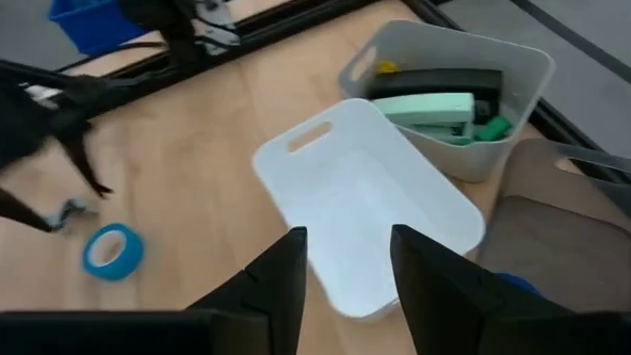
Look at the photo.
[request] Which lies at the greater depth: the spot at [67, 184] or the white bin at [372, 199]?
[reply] The spot at [67, 184]
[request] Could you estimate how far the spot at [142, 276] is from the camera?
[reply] About 15 inches
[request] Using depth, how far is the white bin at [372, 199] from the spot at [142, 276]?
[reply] About 11 inches
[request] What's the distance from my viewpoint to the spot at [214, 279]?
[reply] About 15 inches
